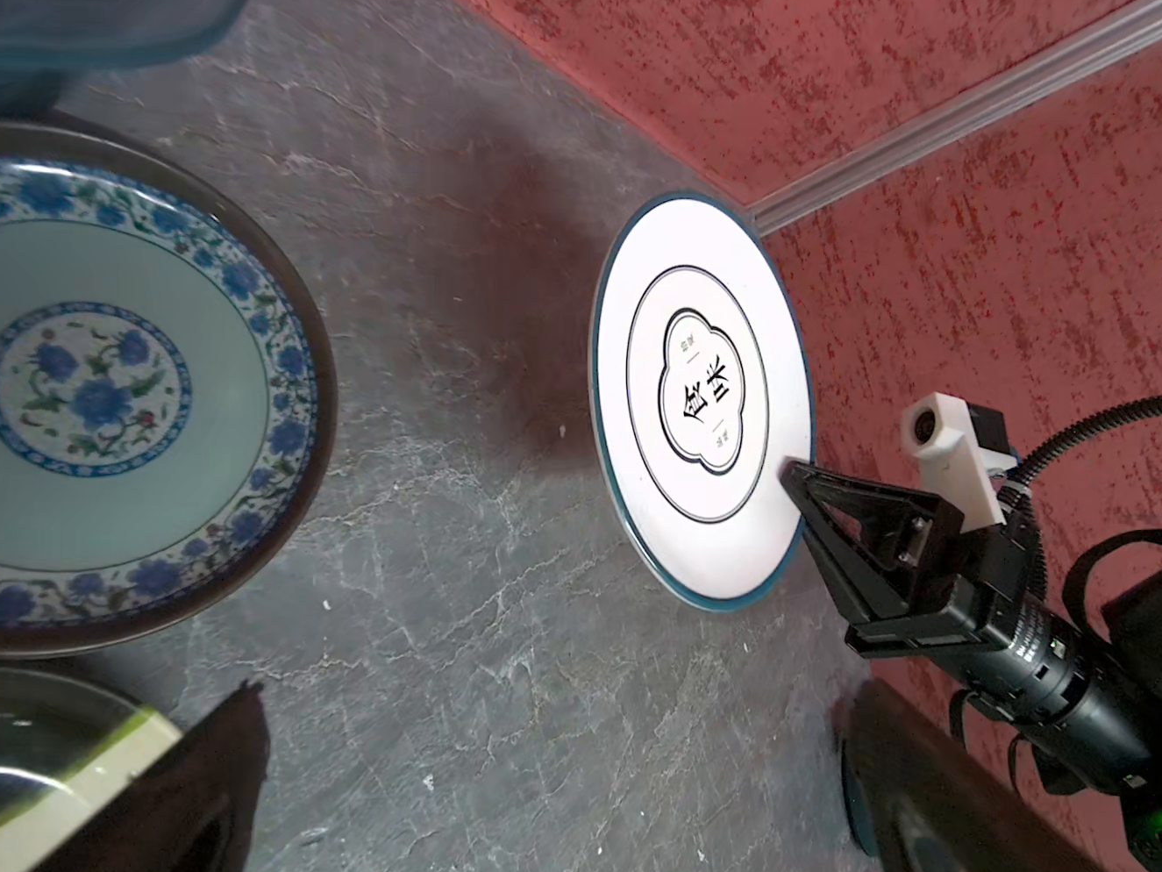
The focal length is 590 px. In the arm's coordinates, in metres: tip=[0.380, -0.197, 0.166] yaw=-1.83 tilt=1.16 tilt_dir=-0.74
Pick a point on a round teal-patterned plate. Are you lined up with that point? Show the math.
Round teal-patterned plate: at (24, 393)
Going straight down, the gripper lands at: (195, 720)
Gap right in the image ≈ -0.069 m
Gap up in the image ≈ 0.081 m
Image right, in the arm's axes = (cos(yaw), sin(yaw)) = (cos(-1.83), sin(-1.83)) = (-0.256, -0.967)
Image up, in the arm's axes = (-sin(yaw), cos(yaw)) = (0.967, -0.256)
Move = gap right · image right + gap up · image up = -0.069 · (-0.256, -0.967) + 0.081 · (0.967, -0.256) = (0.096, 0.046) m
Target = tip + move = (0.380, -0.197) + (0.096, 0.046) = (0.476, -0.151) m
Distance to move = √(0.096² + 0.046²) = 0.106 m
Lined up (within 0.02 m)? 0.106 ≥ 0.02, so no
